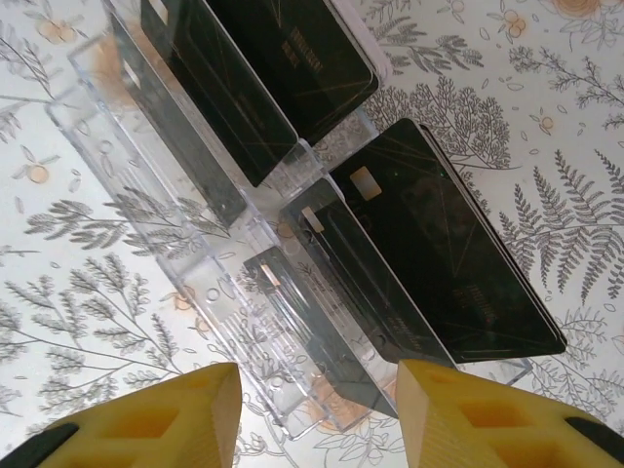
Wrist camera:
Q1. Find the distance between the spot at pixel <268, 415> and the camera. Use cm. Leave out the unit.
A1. 21.5

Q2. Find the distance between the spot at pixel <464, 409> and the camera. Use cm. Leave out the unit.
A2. 7.0

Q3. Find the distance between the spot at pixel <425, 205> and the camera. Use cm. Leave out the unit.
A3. 12.2

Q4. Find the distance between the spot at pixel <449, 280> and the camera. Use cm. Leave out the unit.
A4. 12.8

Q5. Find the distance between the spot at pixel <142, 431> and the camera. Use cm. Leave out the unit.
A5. 7.2

